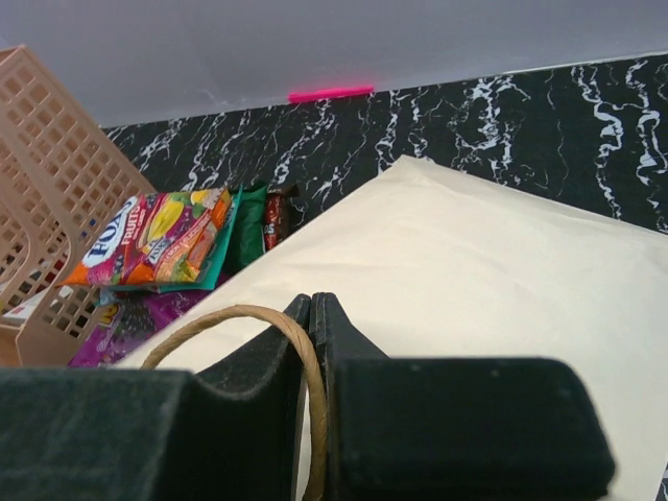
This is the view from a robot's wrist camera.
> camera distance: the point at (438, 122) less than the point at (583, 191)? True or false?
false
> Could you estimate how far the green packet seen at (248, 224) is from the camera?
about 18.3 in
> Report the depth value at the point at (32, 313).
about 18.3 in
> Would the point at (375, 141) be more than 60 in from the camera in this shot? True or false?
false
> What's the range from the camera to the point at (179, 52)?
about 29.0 in
